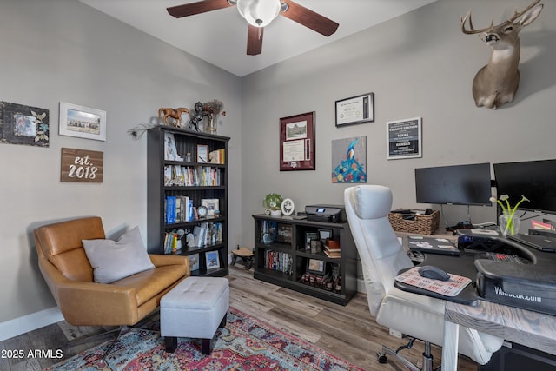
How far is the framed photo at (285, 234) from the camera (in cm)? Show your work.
Opposite edges: (284, 223), (284, 243)
Real span: about 26.5 cm
Span in the image = 243 - 223 = 20 px
Focal length: about 240 px
Distance = focal length * real span / span in the image = 240 * 26.5 / 20 = 318.0 cm
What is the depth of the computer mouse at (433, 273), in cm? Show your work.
Opposite edges: (418, 269), (450, 275)
Real span: about 11.2 cm
Span in the image = sqrt((450 - 418)^2 + (275 - 269)^2) = 33 px
Distance = focal length * real span / span in the image = 240 * 11.2 / 33 = 81.5 cm
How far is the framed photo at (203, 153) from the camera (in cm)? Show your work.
Opposite edges: (202, 144), (202, 163)
Real span: about 24.5 cm
Span in the image = 163 - 144 = 19 px
Distance = focal length * real span / span in the image = 240 * 24.5 / 19 = 309.5 cm
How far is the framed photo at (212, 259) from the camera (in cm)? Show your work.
Opposite edges: (212, 251), (212, 269)
Real span: about 25.0 cm
Span in the image = 269 - 251 = 18 px
Distance = focal length * real span / span in the image = 240 * 25.0 / 18 = 333.3 cm
